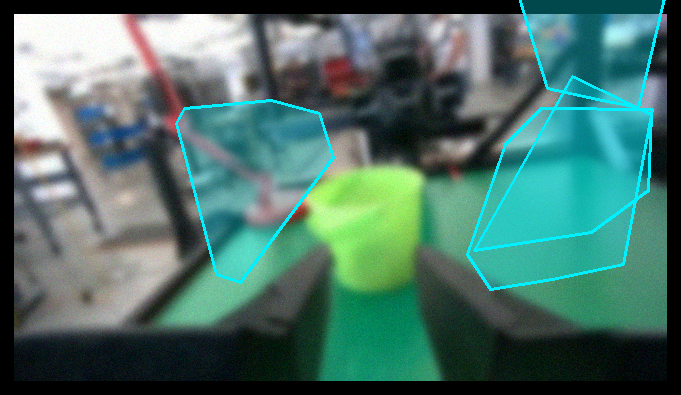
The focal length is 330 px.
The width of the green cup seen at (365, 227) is 130 millimeters.
